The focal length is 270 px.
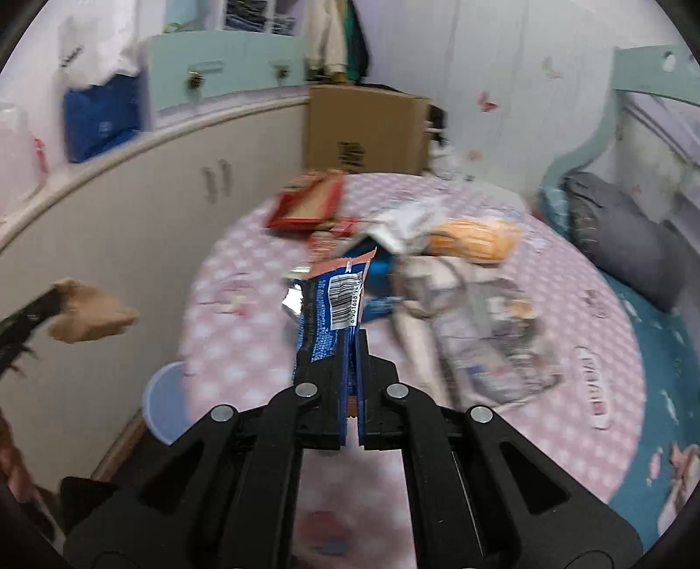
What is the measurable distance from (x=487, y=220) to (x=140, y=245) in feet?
2.450

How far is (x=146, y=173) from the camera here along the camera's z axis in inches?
19.03

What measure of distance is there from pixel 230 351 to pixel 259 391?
4.0cm

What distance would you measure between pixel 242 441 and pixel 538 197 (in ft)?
6.066

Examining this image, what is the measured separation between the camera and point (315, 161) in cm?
109.7

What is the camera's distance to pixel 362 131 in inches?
37.10

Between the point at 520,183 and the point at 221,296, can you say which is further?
the point at 520,183

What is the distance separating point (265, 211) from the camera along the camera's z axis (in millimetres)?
334

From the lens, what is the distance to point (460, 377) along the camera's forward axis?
0.161 m

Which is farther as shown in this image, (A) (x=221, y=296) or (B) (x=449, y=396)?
(A) (x=221, y=296)

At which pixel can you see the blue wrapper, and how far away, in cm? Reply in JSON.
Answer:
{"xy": [333, 307], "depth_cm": 13.9}

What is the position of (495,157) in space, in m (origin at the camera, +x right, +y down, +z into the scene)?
(0.870, -0.682, 1.361)

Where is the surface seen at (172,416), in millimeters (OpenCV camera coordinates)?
(-538, 439, 590)

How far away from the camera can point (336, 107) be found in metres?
0.916

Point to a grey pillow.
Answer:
(621,245)

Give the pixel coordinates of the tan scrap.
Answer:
[91, 317]

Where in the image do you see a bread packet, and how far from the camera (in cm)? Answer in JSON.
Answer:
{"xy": [477, 238], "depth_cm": 26.5}

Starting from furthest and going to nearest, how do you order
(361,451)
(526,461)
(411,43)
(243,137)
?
(411,43), (243,137), (361,451), (526,461)

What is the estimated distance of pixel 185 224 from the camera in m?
0.671

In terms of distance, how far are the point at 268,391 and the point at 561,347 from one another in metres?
0.272

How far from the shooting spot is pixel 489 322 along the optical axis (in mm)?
188
